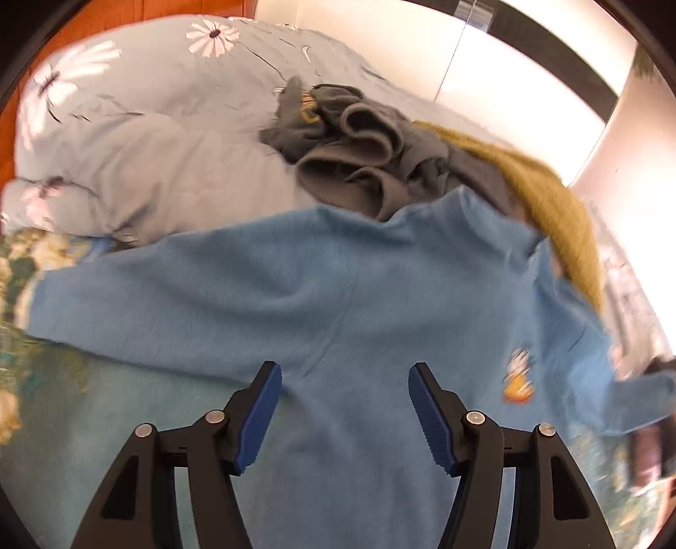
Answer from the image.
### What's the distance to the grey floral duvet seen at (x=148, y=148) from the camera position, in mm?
The grey floral duvet seen at (x=148, y=148) sits about 169 millimeters away.

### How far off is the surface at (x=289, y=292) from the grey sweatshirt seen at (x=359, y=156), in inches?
Somewhere around 5.6 inches.

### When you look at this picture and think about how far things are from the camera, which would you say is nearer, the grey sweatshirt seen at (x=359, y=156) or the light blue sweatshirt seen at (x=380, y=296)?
the light blue sweatshirt

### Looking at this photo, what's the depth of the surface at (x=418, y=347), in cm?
About 17.0 centimeters from the camera.

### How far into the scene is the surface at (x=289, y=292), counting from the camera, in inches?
It's 7.1 inches away.

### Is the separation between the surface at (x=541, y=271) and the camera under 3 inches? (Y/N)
N

